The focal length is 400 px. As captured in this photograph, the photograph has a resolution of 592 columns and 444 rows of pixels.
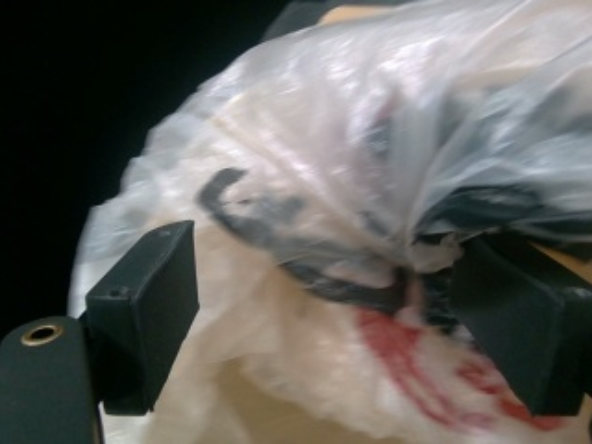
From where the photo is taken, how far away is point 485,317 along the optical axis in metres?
0.085

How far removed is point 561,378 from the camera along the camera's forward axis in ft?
0.226

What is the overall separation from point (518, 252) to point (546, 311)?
1.5 centimetres

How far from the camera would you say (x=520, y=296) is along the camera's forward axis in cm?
7.4

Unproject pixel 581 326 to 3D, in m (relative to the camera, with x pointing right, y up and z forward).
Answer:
(0.047, -0.017, 0.066)

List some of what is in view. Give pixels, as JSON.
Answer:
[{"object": "plastic bag", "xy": [419, 184]}]

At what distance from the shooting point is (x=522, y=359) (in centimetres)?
7.4

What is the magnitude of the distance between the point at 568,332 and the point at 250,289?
0.087 meters

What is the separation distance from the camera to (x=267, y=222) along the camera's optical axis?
0.105 m

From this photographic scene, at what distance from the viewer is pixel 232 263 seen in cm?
12.5

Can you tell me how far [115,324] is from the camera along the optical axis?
70 millimetres

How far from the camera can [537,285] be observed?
70 mm

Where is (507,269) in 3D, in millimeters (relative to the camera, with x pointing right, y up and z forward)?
(41, -9, 77)
